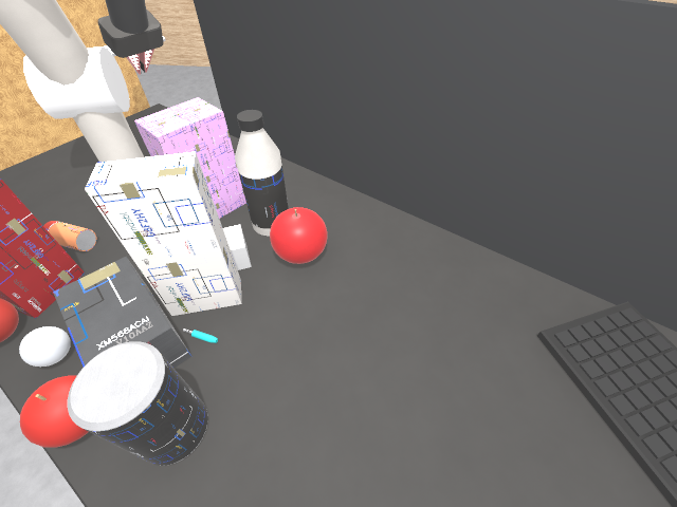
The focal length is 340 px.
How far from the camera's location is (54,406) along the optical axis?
0.995 ft

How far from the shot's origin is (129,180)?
28.8cm

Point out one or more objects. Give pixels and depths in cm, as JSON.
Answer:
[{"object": "box", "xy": [169, 228], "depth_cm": 32.8}, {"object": "can", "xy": [139, 404], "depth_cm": 24.0}, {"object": "battery", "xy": [71, 236], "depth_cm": 47.9}, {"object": "bottle", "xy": [259, 172], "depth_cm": 43.7}]

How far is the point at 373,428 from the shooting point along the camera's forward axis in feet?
1.12

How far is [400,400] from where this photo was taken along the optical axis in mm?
359

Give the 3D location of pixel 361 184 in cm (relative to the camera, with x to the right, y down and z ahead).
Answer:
(5.5, -16.7, 82.9)

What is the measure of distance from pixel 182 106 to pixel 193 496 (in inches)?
17.76

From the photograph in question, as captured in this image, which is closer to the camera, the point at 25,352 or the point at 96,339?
the point at 96,339

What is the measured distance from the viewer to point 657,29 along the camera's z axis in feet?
1.28

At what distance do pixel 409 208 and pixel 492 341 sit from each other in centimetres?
43.2

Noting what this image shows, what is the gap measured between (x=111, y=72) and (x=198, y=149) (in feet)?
0.48

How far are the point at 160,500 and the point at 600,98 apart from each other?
0.68m

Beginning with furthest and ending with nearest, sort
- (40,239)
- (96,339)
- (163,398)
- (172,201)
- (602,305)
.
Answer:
1. (602,305)
2. (40,239)
3. (96,339)
4. (172,201)
5. (163,398)

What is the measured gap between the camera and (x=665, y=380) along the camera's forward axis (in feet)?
1.16

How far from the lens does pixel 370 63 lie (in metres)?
0.62

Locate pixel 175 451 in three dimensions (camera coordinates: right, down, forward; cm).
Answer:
(-14.3, 17.4, 30.2)

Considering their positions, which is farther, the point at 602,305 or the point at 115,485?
the point at 602,305

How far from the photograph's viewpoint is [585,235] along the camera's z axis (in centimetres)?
58.2
